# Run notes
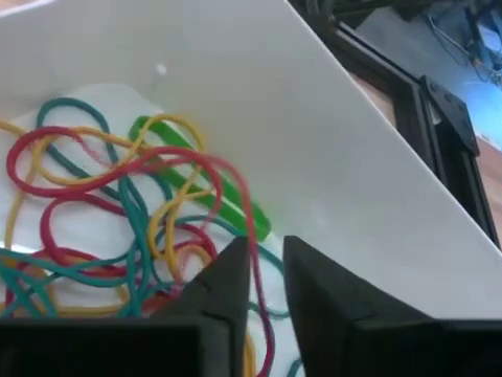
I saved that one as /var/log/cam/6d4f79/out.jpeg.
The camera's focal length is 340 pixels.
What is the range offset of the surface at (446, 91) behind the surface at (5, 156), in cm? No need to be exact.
20
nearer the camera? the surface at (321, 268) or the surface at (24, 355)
surface at (24, 355)
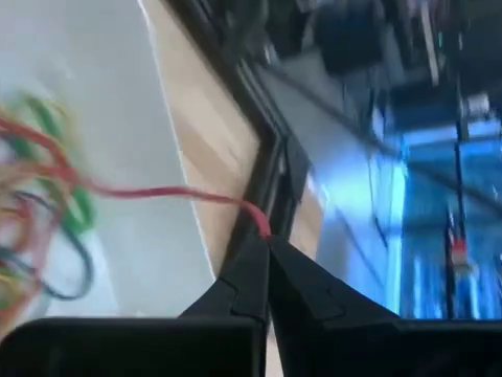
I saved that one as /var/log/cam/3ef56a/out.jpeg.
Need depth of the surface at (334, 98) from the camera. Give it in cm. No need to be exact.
304
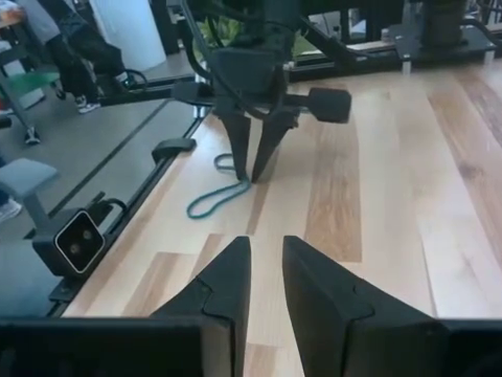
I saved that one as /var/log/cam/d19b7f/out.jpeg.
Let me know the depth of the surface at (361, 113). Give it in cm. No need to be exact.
45
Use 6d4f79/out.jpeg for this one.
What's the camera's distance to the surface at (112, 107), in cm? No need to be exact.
15
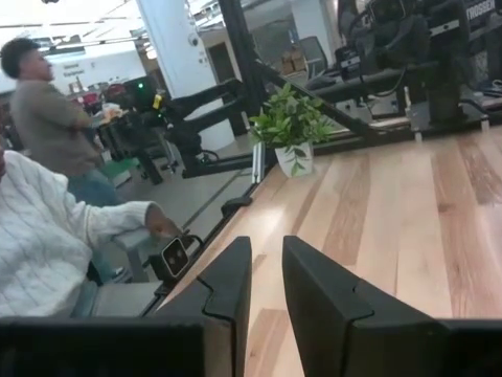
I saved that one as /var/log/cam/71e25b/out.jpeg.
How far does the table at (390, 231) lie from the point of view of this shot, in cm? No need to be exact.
43
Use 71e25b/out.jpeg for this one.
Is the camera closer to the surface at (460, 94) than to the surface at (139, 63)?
yes
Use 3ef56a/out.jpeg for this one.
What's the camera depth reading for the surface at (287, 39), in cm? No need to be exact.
196
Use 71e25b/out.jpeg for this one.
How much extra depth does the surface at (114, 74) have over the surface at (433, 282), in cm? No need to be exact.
419
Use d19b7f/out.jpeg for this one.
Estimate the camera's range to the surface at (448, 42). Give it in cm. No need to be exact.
52
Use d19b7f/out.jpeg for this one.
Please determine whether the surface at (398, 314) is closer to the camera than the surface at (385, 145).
yes
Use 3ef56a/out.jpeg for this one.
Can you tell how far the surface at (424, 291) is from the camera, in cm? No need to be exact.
344
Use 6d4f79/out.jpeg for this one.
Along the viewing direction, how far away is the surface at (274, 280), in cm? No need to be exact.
16
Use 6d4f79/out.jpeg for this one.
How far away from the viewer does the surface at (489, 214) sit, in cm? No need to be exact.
28
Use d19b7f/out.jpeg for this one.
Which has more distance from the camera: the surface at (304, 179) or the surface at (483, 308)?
surface at (304, 179)
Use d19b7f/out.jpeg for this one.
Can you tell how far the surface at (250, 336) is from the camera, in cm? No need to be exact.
23
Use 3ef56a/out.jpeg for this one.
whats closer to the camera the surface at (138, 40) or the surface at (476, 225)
surface at (138, 40)
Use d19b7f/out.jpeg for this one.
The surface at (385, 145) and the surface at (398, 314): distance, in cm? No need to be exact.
35
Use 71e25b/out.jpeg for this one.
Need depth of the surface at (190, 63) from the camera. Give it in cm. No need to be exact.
334
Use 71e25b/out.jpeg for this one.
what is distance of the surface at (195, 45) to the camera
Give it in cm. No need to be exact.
331
